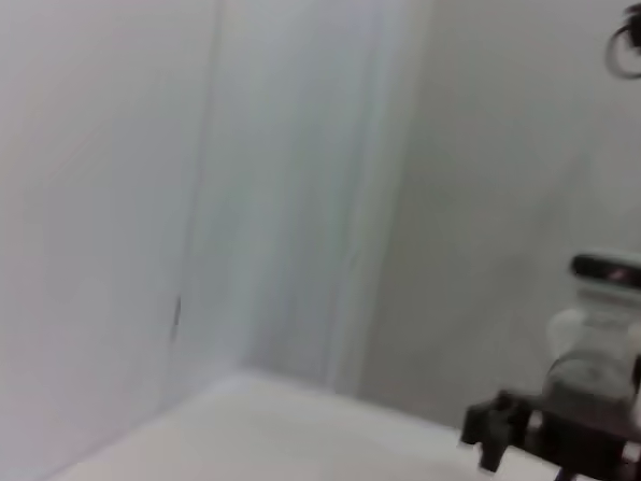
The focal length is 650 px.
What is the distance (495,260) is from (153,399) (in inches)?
46.51

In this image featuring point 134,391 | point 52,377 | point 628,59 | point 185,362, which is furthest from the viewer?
point 628,59

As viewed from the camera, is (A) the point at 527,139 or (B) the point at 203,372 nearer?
(B) the point at 203,372

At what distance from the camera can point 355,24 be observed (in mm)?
1107

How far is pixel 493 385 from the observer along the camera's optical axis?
1.74 metres

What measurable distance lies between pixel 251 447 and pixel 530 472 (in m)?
0.35

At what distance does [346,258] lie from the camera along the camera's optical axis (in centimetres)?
139.7

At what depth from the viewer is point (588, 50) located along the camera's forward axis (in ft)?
5.38

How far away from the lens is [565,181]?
5.452ft

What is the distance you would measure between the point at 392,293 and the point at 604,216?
1.867 feet

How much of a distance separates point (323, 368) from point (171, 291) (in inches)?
30.44

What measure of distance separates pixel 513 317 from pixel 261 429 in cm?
109.0

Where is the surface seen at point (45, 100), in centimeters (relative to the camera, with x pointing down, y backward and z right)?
(-10.1, -47.5, -19.8)

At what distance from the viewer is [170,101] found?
24.65 inches

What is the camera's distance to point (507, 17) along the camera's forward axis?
169.0 centimetres

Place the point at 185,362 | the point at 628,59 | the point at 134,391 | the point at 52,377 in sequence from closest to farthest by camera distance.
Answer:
the point at 52,377 → the point at 134,391 → the point at 185,362 → the point at 628,59

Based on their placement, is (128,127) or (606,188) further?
(606,188)

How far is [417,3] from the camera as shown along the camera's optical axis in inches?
59.90

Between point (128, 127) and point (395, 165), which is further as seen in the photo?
point (395, 165)

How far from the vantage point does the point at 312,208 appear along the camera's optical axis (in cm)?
109.6

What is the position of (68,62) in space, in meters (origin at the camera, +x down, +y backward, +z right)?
(-0.132, -0.488, -0.187)

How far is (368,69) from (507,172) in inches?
24.57

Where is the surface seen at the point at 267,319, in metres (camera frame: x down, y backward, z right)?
(0.123, -1.019, -0.083)
